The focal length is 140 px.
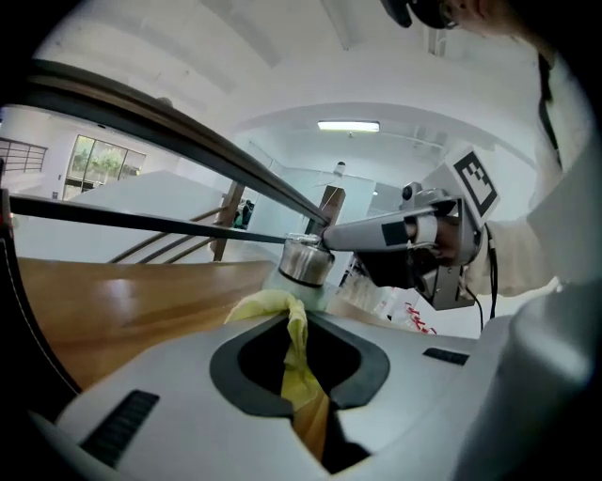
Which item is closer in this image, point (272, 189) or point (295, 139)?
point (272, 189)

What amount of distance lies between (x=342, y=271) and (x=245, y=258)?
2041mm

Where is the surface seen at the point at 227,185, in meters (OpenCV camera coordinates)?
(-1.552, -1.176, 2.717)

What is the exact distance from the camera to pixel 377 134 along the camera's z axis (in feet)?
8.935

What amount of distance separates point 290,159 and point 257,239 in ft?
13.151

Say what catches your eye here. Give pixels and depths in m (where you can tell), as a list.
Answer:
- yellow cloth [293, 351]
- metal lid [307, 260]: 0.126 m

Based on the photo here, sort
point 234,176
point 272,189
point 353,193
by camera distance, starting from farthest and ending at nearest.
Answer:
point 353,193
point 272,189
point 234,176

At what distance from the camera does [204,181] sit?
2.736m

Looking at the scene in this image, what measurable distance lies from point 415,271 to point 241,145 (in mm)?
3585

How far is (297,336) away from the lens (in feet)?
0.269

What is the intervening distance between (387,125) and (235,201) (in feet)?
10.144

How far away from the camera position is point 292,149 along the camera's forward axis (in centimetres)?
376.4

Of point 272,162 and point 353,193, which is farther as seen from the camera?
point 272,162

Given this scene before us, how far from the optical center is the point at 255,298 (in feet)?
0.341

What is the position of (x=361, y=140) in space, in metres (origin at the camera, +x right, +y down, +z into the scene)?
(1.518, -2.486, 2.923)

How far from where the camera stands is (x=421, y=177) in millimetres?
2387

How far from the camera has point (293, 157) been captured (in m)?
3.732

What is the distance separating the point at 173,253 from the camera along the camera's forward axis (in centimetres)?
149.0
